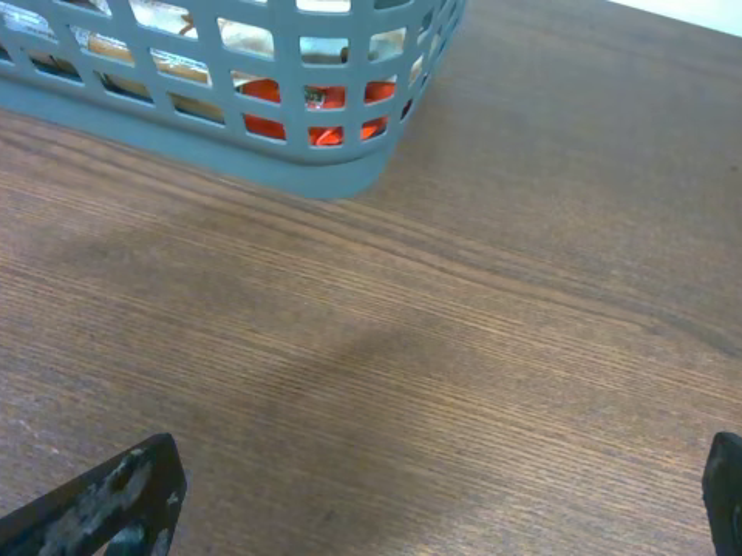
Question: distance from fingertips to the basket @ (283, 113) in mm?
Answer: I'd put it at 184 mm.

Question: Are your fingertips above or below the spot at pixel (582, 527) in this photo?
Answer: In the photo, the fingertips are above the spot at pixel (582, 527).

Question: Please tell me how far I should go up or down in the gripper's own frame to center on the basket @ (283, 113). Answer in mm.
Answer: You'd move 45 mm up.

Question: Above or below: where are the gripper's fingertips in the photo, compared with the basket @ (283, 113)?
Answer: In the photo, the gripper's fingertips are below the basket @ (283, 113).

